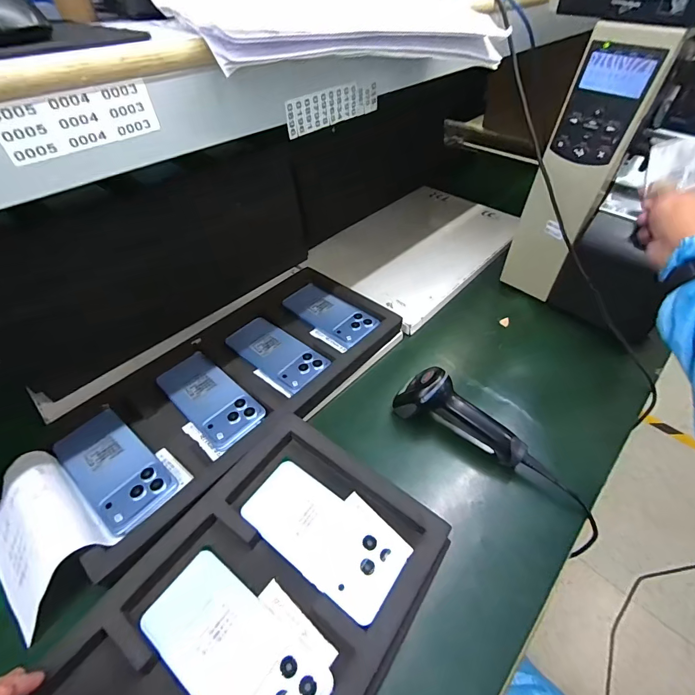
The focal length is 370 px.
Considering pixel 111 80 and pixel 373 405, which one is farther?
pixel 373 405

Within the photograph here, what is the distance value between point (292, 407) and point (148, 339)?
375 mm

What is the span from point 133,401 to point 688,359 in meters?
0.61

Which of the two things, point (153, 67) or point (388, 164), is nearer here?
point (153, 67)

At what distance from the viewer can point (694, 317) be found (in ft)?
1.17

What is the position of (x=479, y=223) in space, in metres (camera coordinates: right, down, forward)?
(0.284, -0.266, 0.791)

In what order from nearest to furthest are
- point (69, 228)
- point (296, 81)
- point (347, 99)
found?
point (296, 81) → point (347, 99) → point (69, 228)

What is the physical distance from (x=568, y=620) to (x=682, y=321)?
2.753 feet

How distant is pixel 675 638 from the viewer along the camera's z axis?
0.82 metres

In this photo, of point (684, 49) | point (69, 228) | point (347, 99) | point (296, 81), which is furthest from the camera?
point (69, 228)

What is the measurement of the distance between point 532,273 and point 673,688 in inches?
36.94

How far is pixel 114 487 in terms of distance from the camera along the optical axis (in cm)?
39.8

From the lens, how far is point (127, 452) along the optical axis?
1.395ft

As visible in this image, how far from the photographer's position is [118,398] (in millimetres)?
466

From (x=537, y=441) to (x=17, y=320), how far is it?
0.73 meters

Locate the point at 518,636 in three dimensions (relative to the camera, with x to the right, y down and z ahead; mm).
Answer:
(165, 279, 355)

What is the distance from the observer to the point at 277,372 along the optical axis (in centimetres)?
50.4

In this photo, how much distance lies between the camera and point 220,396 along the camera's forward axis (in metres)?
0.48

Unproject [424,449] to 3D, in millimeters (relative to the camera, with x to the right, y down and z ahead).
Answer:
(104, 138, 496)

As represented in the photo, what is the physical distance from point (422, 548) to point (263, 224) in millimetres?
681

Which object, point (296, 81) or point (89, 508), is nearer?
point (296, 81)

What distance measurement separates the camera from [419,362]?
0.59 metres

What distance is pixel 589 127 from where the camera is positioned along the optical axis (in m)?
0.46
